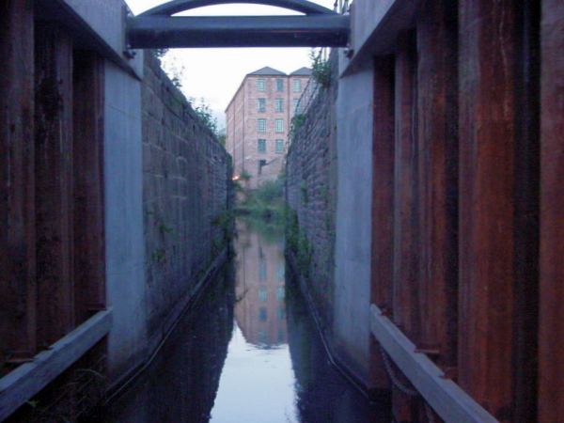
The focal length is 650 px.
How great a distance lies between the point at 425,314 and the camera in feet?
14.1

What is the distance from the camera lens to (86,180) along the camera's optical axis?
5754 mm

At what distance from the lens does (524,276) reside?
306cm

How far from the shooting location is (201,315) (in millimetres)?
10734

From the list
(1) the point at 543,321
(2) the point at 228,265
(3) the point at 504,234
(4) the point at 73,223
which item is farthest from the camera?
(2) the point at 228,265

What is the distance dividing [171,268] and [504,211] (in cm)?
710

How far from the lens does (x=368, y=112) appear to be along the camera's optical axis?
611 centimetres

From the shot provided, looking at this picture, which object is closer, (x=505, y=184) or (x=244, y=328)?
(x=505, y=184)

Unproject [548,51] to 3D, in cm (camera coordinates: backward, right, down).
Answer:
(-251, 103, -62)

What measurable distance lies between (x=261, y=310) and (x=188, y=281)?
1.42m

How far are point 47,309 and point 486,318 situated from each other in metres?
3.21

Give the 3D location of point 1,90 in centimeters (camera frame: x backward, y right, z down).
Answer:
(-375, -162, -70)

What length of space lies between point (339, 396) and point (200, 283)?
7.23 metres

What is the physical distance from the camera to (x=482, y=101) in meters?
3.16

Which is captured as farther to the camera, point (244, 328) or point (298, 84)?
point (298, 84)

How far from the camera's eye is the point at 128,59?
21.3ft

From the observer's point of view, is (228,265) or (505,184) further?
(228,265)

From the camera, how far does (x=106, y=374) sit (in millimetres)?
5984

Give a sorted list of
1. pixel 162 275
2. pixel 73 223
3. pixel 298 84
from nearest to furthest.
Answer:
pixel 73 223, pixel 162 275, pixel 298 84

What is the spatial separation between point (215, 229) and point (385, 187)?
1246cm

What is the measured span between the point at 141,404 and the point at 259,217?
43.2 metres

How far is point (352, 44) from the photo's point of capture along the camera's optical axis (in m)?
6.21

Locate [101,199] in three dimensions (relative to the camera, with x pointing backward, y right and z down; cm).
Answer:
(-584, -162, -11)
